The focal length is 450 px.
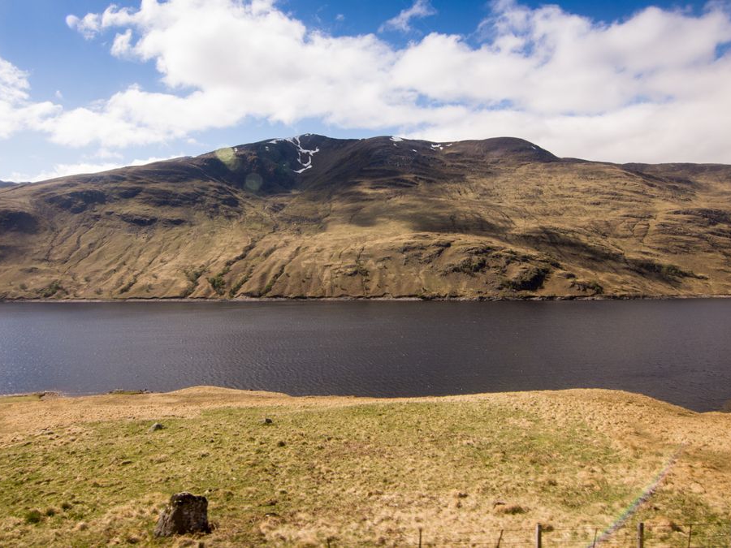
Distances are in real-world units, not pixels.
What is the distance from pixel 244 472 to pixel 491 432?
1982 cm

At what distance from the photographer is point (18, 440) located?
3455 centimetres

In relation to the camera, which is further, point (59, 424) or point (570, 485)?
point (59, 424)

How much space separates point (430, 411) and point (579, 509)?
2177 centimetres

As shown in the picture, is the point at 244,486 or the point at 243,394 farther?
the point at 243,394

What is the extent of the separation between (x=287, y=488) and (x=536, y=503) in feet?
44.6

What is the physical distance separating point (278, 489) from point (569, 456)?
19740 mm

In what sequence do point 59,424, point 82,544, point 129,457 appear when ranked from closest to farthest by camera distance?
point 82,544
point 129,457
point 59,424

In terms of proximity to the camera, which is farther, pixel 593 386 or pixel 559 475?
pixel 593 386

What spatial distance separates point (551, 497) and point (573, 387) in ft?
173

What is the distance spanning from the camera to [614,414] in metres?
41.4

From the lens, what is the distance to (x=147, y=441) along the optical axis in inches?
1376

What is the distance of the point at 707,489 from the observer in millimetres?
24605

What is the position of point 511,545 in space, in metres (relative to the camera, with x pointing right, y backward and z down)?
(6.19, -18.98, 11.56)

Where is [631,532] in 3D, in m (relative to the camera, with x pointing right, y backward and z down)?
(12.06, -20.16, 11.78)

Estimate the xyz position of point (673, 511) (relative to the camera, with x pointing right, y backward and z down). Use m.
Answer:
(15.48, -22.30, 11.95)

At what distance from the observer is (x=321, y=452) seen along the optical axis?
105 feet

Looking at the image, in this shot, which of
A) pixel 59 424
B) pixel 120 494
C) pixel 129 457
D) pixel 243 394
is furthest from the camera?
pixel 243 394

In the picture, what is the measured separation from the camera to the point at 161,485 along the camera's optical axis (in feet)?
84.8

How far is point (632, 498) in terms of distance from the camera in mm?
23799

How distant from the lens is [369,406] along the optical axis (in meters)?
47.8

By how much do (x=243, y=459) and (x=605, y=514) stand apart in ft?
70.5

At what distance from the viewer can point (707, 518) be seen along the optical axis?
70.5 ft
